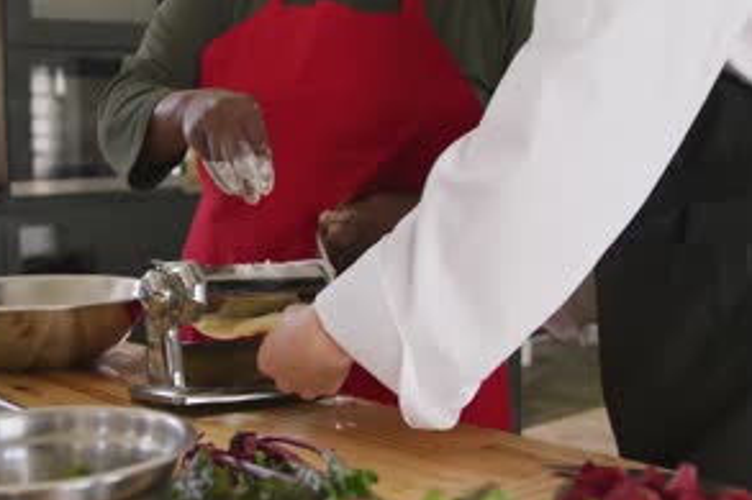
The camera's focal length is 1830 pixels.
Can you tell how far the flattened pasta dough at pixel (245, 316) is from the camera?
2.26 m

